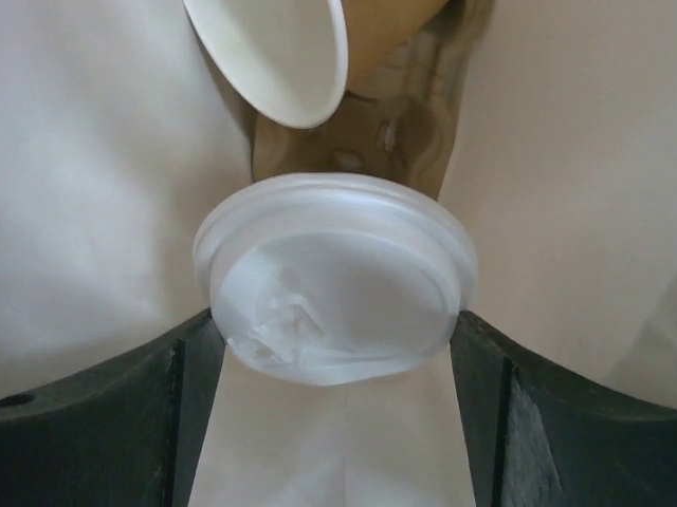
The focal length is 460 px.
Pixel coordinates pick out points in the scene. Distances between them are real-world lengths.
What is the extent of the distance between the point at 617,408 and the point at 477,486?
0.063 metres

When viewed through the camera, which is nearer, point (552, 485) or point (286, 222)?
point (552, 485)

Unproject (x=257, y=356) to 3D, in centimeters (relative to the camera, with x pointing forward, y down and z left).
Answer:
(14.3, 3.2, 2.5)

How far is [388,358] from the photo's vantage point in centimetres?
14.9

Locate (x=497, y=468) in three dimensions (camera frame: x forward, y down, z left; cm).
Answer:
(9.7, 4.7, -3.5)

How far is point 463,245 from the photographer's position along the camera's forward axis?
0.427ft

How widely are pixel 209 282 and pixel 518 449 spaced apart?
92 millimetres

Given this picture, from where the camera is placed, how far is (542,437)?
0.245 feet

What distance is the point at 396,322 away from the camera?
13.8 cm

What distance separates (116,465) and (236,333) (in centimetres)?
5.8

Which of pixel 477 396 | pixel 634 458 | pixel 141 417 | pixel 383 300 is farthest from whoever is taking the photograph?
pixel 383 300

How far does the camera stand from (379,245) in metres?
0.119

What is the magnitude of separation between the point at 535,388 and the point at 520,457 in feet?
0.054

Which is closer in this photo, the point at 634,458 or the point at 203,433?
the point at 634,458

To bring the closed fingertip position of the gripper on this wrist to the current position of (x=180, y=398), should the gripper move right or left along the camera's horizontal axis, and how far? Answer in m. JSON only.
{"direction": "left", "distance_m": 0.037}

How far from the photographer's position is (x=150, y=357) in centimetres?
9.7

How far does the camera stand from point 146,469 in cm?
9.2

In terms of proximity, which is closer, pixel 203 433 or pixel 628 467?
pixel 628 467

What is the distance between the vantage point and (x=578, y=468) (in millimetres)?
63

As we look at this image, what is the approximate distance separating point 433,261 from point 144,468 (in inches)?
3.25

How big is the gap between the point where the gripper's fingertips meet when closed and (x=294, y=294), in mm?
21

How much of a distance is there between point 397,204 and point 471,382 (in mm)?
51

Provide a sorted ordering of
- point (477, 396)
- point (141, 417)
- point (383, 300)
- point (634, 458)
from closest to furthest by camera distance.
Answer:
point (634, 458) < point (141, 417) < point (477, 396) < point (383, 300)

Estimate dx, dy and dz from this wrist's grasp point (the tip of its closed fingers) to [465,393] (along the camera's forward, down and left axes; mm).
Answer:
(-26, 19, -36)

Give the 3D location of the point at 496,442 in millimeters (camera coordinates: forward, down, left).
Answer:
(98, 41, -35)

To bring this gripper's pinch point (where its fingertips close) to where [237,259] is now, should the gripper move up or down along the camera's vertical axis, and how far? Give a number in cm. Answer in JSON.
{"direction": "up", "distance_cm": 1.8}

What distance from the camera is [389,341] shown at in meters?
0.144
